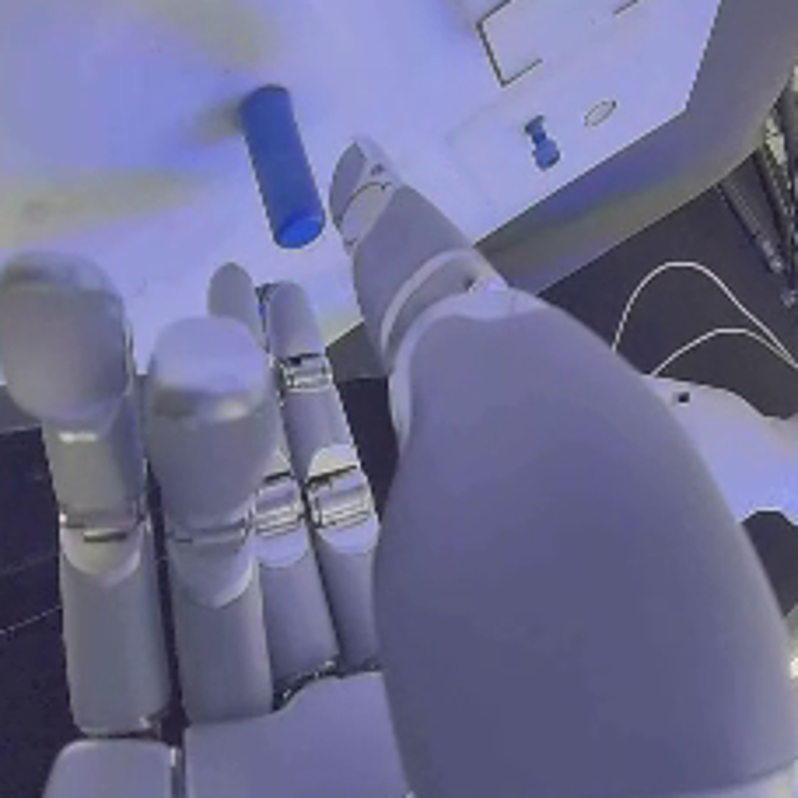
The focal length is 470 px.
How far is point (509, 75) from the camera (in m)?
0.159
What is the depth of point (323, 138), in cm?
17.4
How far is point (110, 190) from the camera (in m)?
0.135
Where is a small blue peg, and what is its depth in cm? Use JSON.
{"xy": [278, 162], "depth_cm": 12.7}
